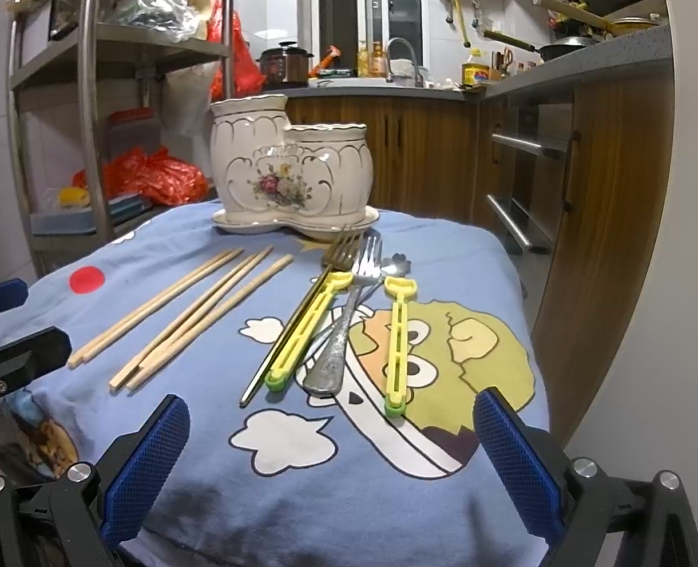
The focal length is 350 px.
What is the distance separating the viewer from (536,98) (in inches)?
26.57

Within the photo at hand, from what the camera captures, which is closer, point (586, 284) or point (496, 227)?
point (586, 284)

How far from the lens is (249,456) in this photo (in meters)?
0.13

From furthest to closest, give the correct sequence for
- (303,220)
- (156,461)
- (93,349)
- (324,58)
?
(324,58)
(303,220)
(93,349)
(156,461)

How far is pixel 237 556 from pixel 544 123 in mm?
862

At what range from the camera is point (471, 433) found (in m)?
0.14

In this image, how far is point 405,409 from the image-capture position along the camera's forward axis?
0.16 metres

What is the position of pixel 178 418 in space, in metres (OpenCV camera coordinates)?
(-0.055, 0.043, 0.098)

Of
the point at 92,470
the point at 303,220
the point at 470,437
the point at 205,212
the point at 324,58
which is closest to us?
the point at 92,470

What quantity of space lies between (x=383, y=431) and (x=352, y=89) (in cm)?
165.0

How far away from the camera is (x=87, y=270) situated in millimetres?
273

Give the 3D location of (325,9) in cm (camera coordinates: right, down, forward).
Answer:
(-12.9, -185.9, 185.2)

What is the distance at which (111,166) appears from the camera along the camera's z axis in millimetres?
680

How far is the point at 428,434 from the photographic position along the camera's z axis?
0.467 ft

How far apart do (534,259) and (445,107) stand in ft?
3.40

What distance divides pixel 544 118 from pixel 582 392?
1.890ft

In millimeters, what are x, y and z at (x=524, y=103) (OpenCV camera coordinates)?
(474, -482, 770)

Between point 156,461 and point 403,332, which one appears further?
point 403,332

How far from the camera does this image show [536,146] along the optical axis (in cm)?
60.1

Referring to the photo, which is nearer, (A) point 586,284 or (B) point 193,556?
(B) point 193,556

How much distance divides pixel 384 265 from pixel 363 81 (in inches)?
80.07

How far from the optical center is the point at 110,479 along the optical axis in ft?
0.20

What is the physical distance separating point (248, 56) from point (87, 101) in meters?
1.12
